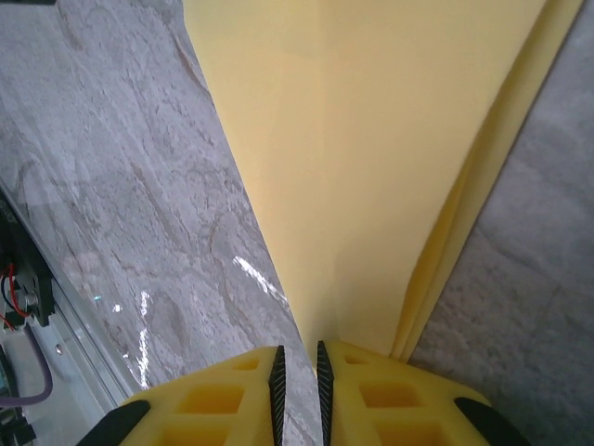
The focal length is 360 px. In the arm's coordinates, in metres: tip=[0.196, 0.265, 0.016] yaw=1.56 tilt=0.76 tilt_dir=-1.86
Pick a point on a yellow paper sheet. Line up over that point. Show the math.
Yellow paper sheet: pixel (369, 137)
Spot straight below the gripper: (316, 350)
Offset right in the picture ≈ 0.016 m
Offset up in the picture ≈ 0.056 m
Picture right, in the arm's axes = (cos(yaw), sin(yaw)) = (cos(1.56), sin(1.56)) = (0.011, 1.000)
Picture up, in the arm's axes = (-sin(yaw), cos(yaw)) = (-1.000, 0.011)
Move = offset right × picture right + offset up × picture up = 0.016 × (0.011, 1.000) + 0.056 × (-1.000, 0.011) = (-0.056, 0.017) m
New position = tip + move = (0.196, 0.265) + (-0.056, 0.017) = (0.140, 0.282) m
Distance to move = √((-0.056)² + 0.017²) = 0.059 m
Lined up before moving (within 0.02 m)? 0.059 ≥ 0.02, so no
